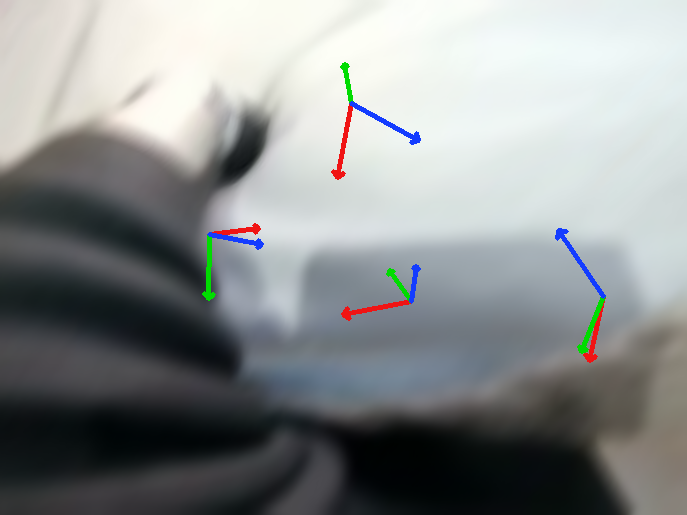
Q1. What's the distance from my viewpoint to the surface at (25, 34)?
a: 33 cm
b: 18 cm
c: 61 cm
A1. c

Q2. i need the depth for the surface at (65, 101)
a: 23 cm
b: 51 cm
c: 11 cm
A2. b

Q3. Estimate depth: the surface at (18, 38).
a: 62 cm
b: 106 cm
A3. a

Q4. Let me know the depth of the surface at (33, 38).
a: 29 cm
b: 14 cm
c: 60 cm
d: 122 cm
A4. c

